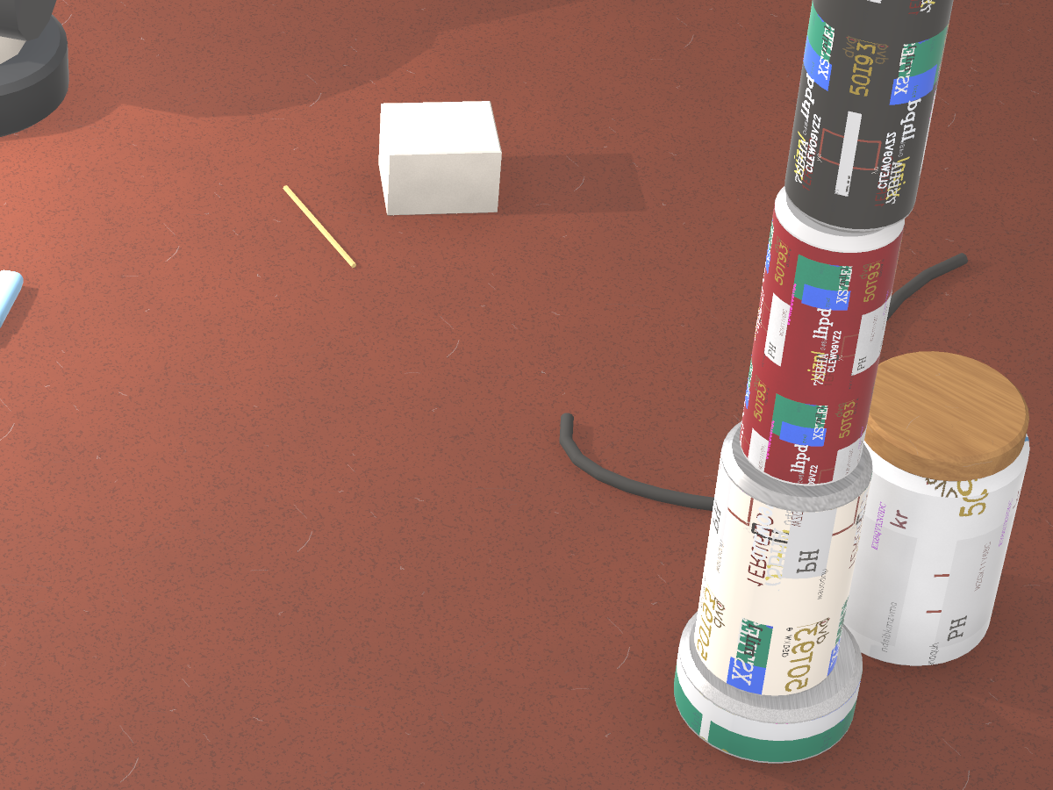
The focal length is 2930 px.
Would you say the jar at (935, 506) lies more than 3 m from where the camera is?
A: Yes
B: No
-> B
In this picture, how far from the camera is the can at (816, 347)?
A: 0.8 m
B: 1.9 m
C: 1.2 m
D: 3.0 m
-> C
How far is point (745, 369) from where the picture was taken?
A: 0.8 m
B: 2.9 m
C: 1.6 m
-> C
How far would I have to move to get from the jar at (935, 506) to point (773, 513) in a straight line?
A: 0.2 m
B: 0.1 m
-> B
